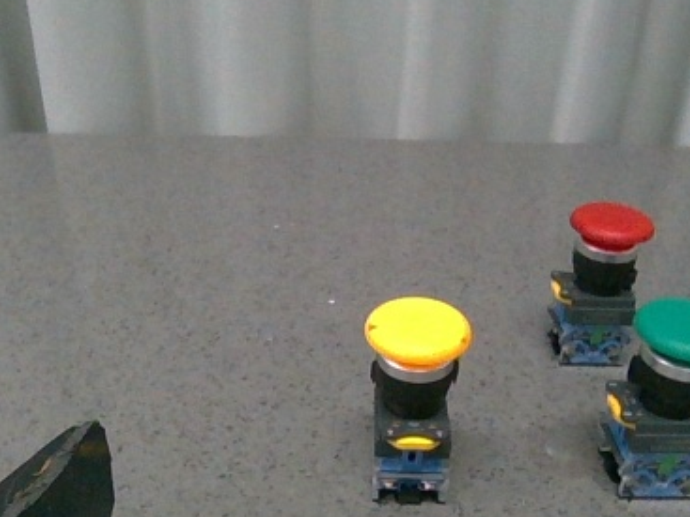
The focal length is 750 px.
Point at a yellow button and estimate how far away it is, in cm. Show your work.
Position in the image: (416, 331)
Edge pixels: (365, 333), (470, 333)
Span in the image = 470 - 365 = 105 px
Real span: about 3.7 cm
Depth = focal length * real span / span in the image = 750 * 3.7 / 105 = 26.4 cm
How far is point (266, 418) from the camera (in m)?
0.339
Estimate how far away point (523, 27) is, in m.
0.642
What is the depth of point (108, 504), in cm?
9.8
